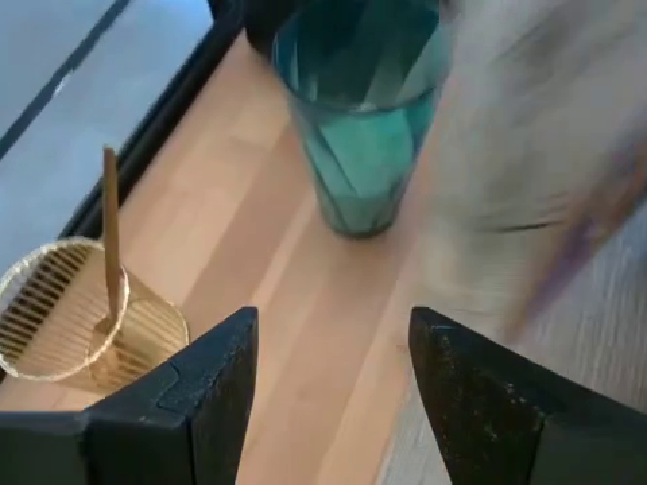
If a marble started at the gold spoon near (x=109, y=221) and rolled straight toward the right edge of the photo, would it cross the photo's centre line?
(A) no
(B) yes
B
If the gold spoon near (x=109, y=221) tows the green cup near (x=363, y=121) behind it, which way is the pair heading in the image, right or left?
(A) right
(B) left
B
